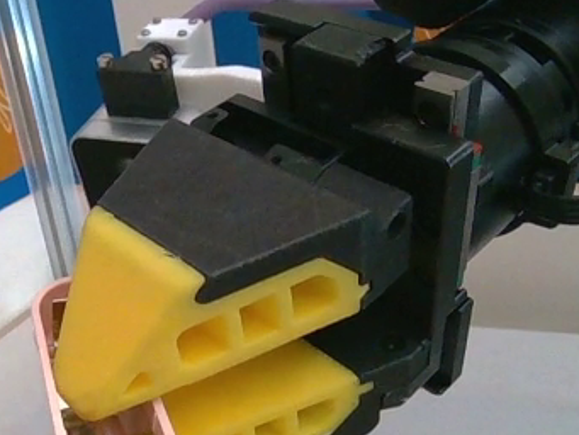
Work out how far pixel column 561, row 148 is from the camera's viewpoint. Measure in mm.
189 millimetres
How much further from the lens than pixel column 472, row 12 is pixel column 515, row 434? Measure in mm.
284 millimetres
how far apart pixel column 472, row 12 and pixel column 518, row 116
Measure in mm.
46 millimetres
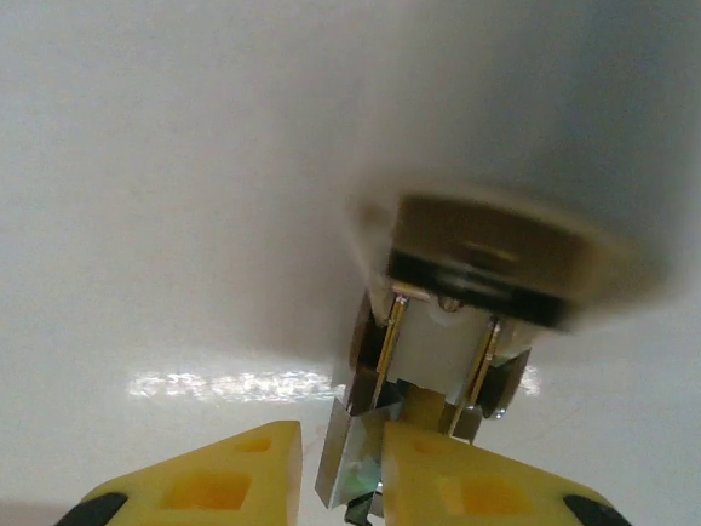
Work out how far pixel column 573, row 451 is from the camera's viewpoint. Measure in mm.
112 millimetres
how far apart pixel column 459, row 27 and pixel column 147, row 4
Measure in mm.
56 millimetres
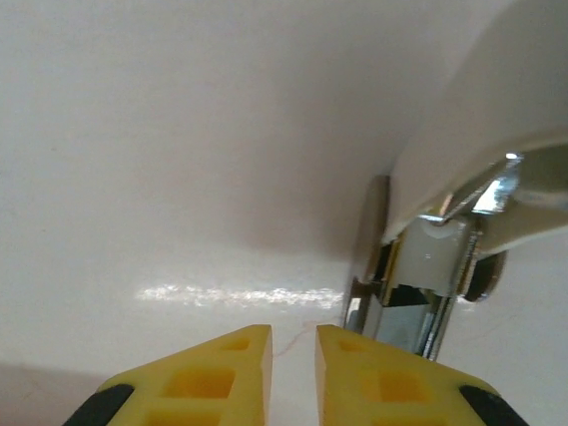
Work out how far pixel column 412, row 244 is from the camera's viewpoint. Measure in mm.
84 millimetres
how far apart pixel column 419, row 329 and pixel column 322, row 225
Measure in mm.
36 millimetres
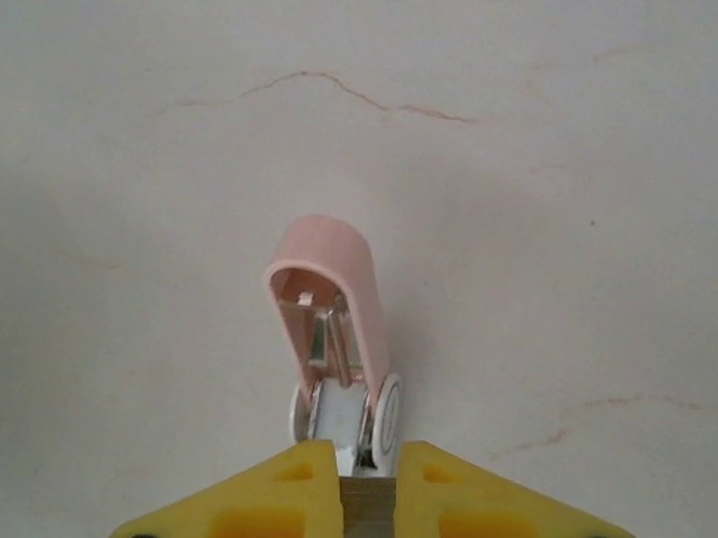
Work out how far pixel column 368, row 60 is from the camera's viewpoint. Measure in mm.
220 millimetres
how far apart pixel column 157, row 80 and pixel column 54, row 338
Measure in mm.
112 millimetres
